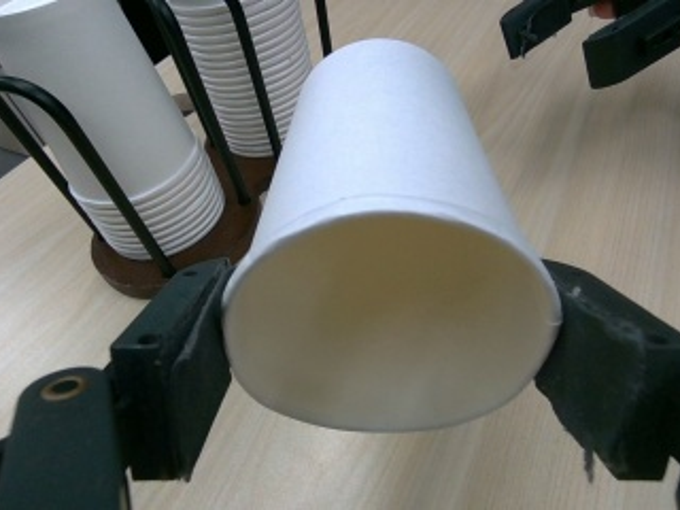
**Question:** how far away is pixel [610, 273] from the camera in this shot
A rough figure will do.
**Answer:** Measured from the camera, pixel [610, 273] is 23 cm away.

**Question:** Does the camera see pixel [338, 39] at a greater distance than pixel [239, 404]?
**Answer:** Yes

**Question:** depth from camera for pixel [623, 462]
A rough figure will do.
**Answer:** The depth of pixel [623, 462] is 7 cm.

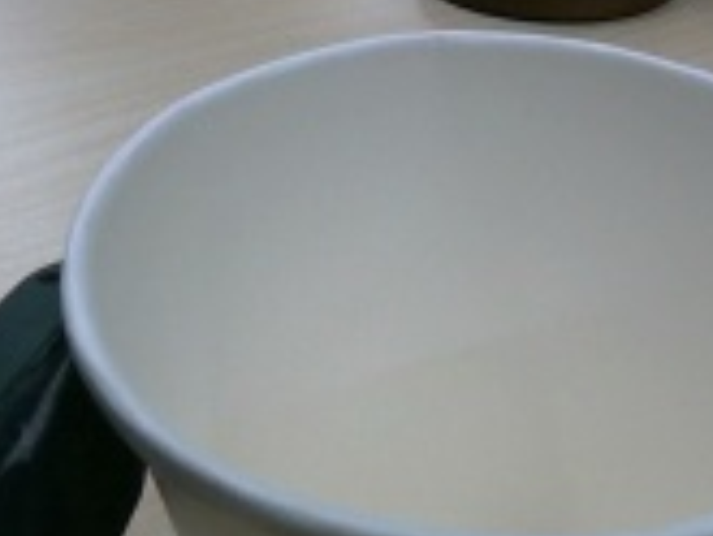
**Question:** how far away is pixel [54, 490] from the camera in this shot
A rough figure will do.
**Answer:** Measured from the camera, pixel [54, 490] is 7 cm away.

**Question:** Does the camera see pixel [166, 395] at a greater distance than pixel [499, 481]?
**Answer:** No

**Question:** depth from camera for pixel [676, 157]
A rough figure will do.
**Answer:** The depth of pixel [676, 157] is 9 cm.

